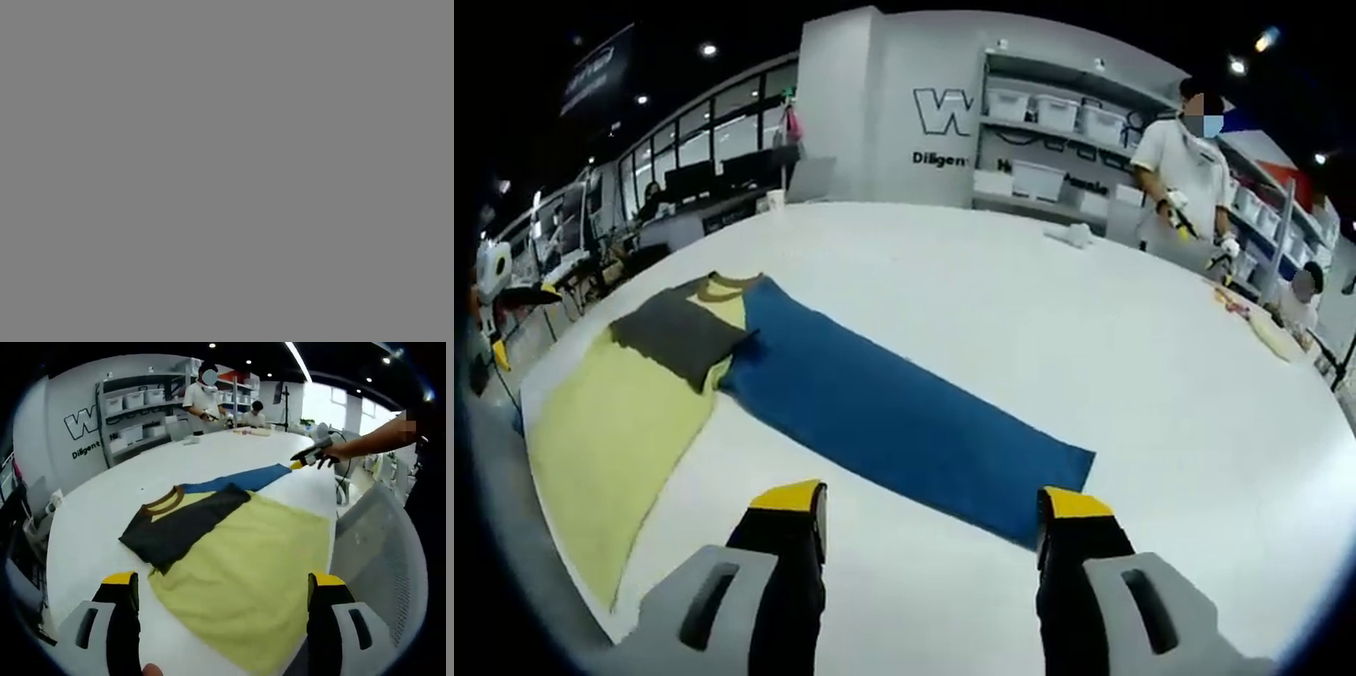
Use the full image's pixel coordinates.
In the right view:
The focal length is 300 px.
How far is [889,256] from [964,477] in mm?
411

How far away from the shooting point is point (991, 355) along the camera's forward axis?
0.29 m

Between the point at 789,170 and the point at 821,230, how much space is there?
7.206 ft

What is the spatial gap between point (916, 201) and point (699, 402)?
104.42 inches

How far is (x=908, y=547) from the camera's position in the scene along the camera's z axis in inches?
5.58

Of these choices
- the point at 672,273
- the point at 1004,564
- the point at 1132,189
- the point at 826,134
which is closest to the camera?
the point at 1004,564

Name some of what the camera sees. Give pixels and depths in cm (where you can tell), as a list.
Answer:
- long blue sleeve [890,408]: 22.4 cm
- standing person [1179,177]

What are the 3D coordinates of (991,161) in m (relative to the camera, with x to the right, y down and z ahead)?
(0.585, -1.618, 2.100)

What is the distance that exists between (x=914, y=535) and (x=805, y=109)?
3007 millimetres

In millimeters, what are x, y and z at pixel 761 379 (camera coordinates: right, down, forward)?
(-143, 24, 238)

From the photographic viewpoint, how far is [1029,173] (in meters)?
1.78

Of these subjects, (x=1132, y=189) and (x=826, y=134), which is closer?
(x=1132, y=189)

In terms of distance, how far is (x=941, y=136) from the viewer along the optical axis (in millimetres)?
2062

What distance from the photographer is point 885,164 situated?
7.498ft

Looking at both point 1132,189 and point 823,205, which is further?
point 1132,189

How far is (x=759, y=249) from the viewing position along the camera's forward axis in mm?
549

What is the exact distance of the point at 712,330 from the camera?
28.7 cm

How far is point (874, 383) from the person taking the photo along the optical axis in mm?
246
